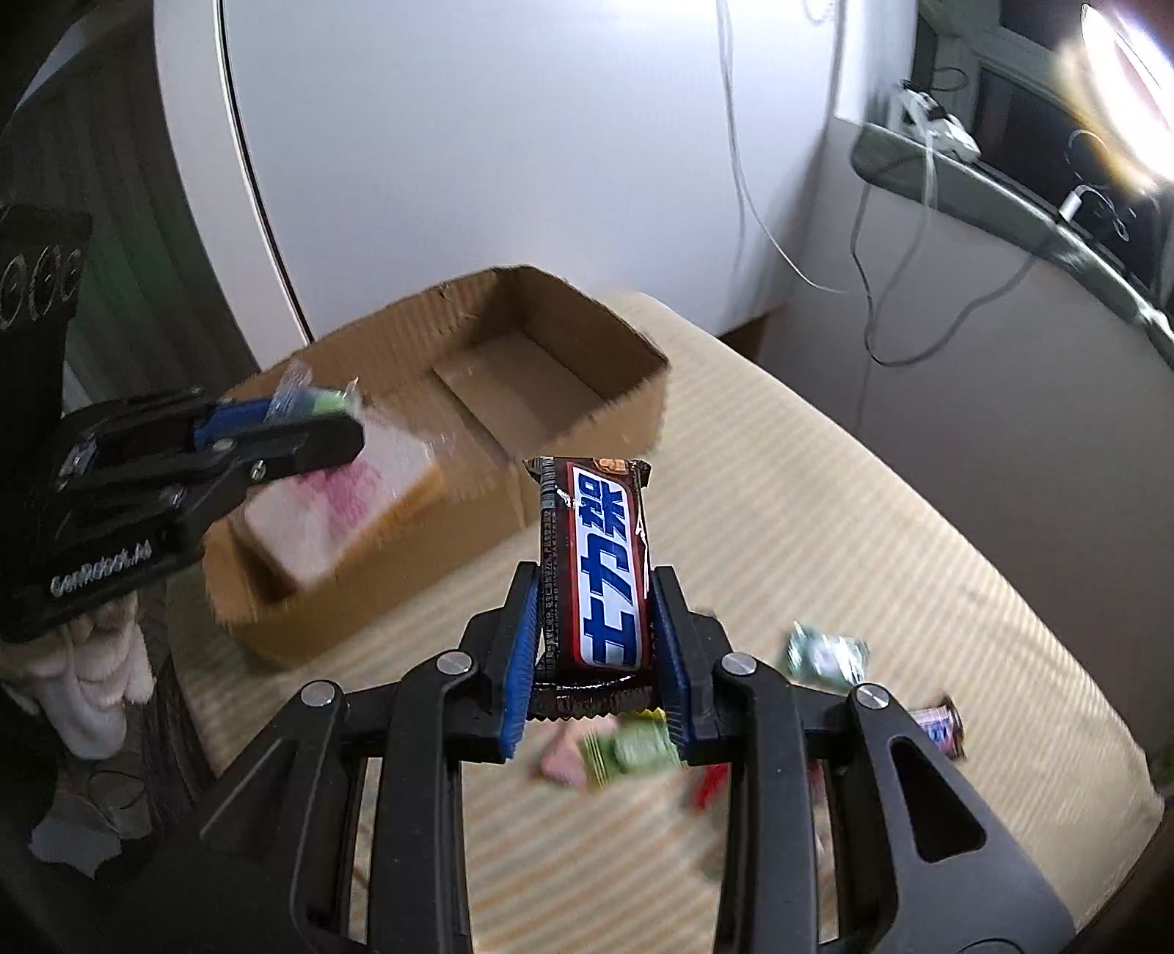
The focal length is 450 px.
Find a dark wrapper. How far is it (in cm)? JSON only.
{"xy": [593, 667], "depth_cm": 9.6}
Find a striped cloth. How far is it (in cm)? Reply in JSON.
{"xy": [776, 518], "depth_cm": 24.1}
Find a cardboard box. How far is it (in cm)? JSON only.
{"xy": [503, 365], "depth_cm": 31.7}
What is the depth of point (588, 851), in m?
0.134
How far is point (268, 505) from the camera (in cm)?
19.7
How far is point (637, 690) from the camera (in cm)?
9.8
